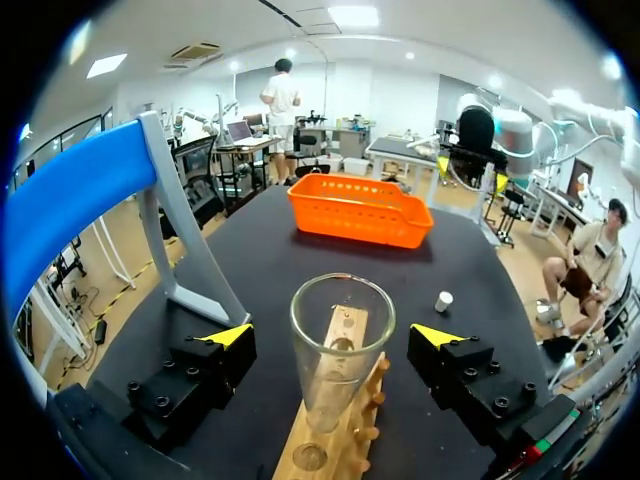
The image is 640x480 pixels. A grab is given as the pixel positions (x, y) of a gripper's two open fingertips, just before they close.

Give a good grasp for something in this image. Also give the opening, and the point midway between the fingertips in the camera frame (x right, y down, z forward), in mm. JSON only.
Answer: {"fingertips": [[430, 299], [452, 312]], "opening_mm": 43, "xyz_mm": [173, 87, 291]}

